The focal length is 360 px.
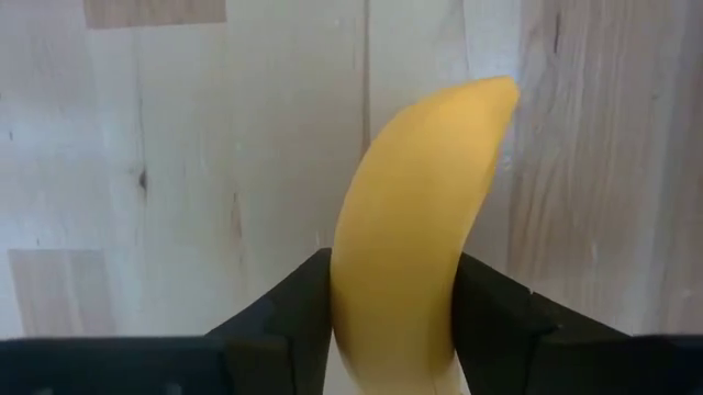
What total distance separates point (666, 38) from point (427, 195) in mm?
84

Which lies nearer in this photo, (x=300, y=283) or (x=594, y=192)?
(x=300, y=283)

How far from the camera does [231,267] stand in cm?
12.3

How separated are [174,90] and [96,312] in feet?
0.29

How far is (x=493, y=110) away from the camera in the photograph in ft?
0.29

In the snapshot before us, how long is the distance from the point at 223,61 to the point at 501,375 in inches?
4.43

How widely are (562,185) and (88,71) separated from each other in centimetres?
15.6

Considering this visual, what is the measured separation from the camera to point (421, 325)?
3.51 inches

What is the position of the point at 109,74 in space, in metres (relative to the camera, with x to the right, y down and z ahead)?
(-0.079, -0.041, 0.115)

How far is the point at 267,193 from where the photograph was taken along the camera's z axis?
0.385 ft

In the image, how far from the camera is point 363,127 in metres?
0.11

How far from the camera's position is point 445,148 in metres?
0.08

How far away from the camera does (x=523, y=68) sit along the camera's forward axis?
10.4 cm

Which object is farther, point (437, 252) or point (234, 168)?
point (234, 168)

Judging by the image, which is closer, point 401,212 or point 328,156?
point 401,212

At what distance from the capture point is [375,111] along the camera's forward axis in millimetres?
110

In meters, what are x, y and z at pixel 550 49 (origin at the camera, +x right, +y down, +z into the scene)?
(0.057, -0.043, 0.102)
